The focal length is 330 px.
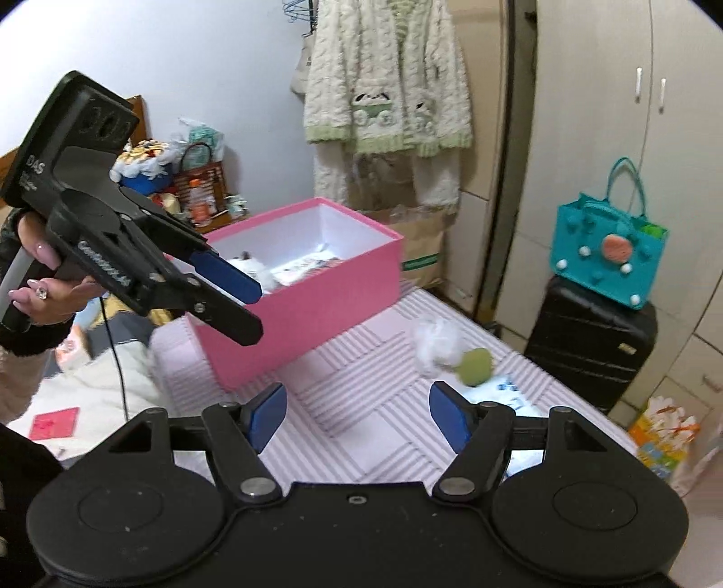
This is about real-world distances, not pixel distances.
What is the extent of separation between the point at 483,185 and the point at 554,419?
127.1cm

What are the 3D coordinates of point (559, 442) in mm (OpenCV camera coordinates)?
(49, 31, 66)

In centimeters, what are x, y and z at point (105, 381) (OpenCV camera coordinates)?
(-62.4, 16.8, 65.9)

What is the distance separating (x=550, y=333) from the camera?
2.719ft

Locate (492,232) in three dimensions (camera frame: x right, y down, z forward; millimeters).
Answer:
(380, -227, 866)

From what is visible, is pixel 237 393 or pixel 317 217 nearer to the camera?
pixel 237 393

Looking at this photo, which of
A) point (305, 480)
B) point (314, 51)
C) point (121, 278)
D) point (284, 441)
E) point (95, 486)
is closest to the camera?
point (95, 486)

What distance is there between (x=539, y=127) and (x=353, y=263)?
2.691 ft

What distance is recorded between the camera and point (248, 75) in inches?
44.64

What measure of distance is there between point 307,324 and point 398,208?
99.0 cm

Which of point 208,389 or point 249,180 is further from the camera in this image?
point 249,180

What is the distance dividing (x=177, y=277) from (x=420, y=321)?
317mm

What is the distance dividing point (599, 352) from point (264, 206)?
150.2 centimetres

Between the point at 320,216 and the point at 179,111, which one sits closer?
the point at 320,216

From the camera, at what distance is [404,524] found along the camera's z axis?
0.048m

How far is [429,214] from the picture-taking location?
1.222 metres

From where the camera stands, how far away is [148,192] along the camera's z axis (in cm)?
101.0

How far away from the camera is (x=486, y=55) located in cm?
84.0

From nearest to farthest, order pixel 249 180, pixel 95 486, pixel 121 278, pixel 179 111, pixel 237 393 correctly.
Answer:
pixel 95 486 → pixel 121 278 → pixel 237 393 → pixel 179 111 → pixel 249 180

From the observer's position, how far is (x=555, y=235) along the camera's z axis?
0.750 metres

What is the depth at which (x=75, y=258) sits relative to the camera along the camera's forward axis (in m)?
0.115

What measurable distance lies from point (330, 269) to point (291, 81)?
1354 mm

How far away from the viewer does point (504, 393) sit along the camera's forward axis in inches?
13.69
